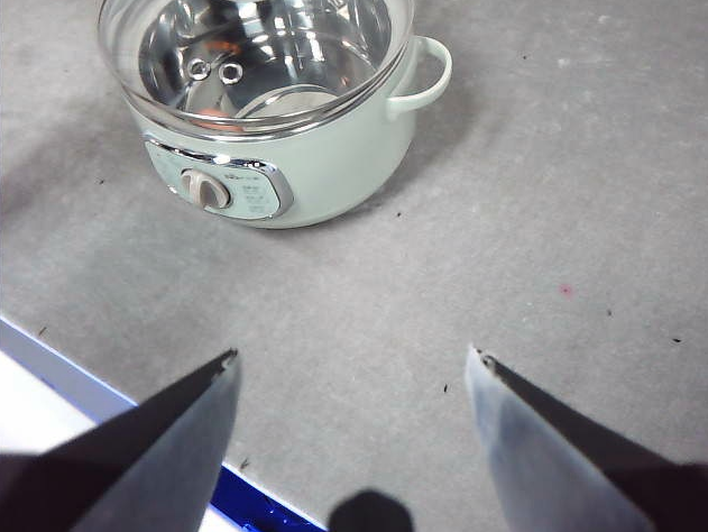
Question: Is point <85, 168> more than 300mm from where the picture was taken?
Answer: yes

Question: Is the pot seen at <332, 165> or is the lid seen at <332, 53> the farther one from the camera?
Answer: the lid

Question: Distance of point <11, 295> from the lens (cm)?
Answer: 46.2cm

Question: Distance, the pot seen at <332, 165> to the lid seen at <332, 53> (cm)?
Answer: 15.7cm

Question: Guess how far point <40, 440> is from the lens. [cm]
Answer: 40.8cm

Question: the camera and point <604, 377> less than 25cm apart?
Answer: no

